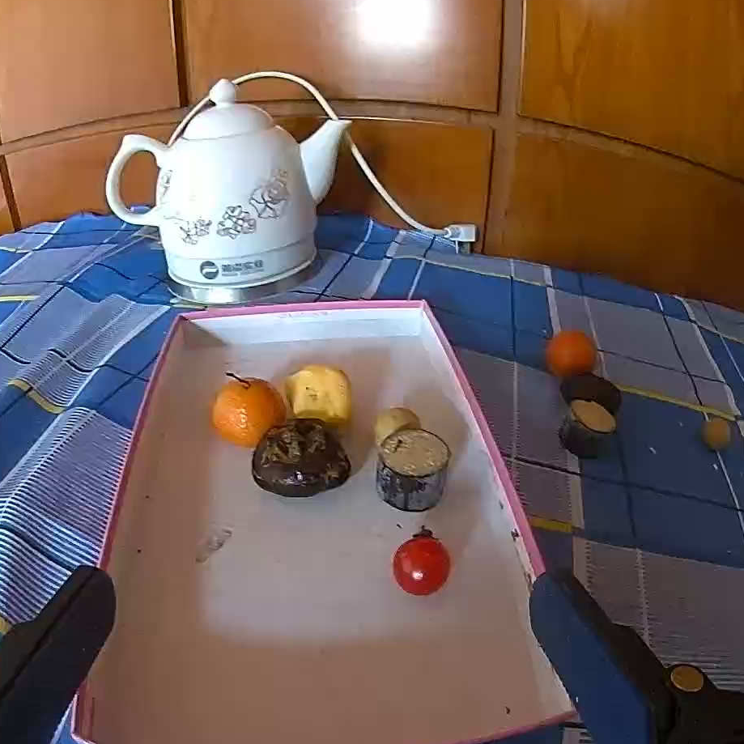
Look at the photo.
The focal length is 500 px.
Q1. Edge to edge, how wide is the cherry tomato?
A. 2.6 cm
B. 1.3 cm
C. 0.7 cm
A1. A

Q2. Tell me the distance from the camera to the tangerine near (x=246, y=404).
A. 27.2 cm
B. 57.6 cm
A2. A

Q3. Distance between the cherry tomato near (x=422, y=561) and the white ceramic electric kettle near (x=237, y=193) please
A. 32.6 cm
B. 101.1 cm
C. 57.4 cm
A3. A

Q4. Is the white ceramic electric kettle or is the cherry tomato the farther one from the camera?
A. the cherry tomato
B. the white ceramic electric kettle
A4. B

